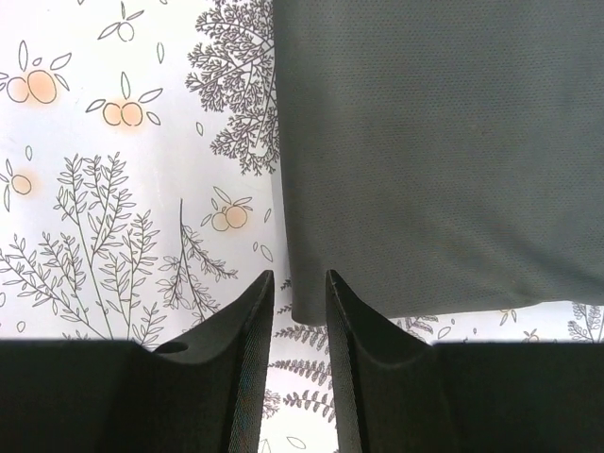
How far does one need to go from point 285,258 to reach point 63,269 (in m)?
0.103

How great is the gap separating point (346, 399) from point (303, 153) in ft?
0.354

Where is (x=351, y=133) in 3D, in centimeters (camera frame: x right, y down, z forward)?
(2.1, -4.2, 16.0)

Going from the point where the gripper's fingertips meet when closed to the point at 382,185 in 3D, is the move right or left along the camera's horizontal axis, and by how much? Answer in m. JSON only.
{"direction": "right", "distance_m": 0.037}

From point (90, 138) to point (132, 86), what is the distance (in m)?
0.029

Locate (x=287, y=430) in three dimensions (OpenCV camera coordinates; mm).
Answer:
(-8, 108, 198)

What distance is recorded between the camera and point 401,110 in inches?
6.25

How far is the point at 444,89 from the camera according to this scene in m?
0.157

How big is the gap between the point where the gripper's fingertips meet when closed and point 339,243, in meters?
0.032

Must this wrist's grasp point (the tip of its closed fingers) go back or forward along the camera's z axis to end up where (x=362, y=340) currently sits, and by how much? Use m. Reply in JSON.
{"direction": "back", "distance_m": 0.070}

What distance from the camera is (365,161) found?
163 mm

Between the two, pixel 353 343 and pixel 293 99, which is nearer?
pixel 353 343

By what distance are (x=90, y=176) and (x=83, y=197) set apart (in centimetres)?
1.0

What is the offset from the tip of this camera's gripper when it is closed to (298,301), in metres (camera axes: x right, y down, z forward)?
(0.000, 0.014, 0.026)

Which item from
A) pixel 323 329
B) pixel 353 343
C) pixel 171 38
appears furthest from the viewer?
pixel 323 329

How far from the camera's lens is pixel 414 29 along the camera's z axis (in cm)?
15.1

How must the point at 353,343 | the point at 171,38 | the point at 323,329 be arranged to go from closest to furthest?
the point at 353,343 < the point at 171,38 < the point at 323,329

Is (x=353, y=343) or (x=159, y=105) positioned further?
(x=159, y=105)

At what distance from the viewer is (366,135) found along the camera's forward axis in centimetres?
16.1

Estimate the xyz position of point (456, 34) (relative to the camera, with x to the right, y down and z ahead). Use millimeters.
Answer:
(64, -81, 152)

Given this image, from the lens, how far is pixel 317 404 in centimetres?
19.4

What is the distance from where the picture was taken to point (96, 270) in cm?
17.1

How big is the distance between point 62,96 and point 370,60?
0.128 meters

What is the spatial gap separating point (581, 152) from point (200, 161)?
0.171 m

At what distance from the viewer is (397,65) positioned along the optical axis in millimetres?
154

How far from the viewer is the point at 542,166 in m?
0.167

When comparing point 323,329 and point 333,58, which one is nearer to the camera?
point 333,58
